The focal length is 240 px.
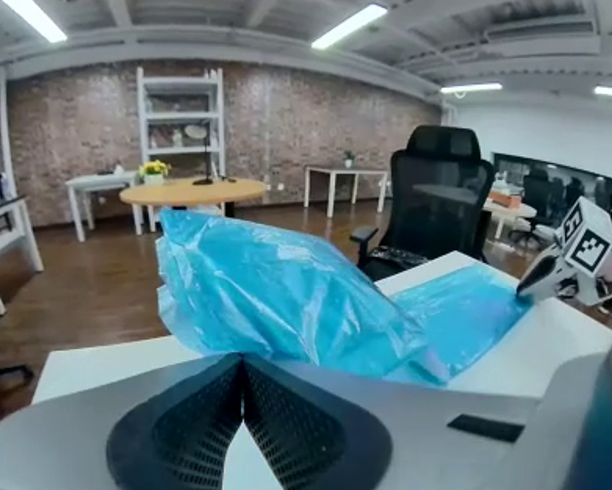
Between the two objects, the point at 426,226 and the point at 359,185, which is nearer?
the point at 426,226

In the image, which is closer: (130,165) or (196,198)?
(196,198)

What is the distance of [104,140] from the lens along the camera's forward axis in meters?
2.25

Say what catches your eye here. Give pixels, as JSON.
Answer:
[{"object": "bag", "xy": [285, 293]}]

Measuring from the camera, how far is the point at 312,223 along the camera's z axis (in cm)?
332.9

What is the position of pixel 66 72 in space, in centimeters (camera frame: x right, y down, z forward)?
(-302.0, -236.7, 161.6)

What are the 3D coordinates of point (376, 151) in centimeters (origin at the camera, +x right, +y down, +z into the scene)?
(150.4, -189.2, 476.3)

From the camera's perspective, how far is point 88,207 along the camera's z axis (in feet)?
7.44

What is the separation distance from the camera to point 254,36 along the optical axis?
246.0 centimetres

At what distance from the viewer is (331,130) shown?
4.07 m

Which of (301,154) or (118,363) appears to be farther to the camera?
(301,154)

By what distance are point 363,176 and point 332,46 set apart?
2.44 metres

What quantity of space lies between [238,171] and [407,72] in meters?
3.66

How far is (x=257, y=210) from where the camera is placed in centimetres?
367.0

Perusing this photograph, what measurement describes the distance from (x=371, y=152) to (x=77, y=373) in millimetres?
5225

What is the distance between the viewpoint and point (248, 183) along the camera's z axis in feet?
5.01

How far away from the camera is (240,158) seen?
3399 millimetres

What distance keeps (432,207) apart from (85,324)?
2.09 m
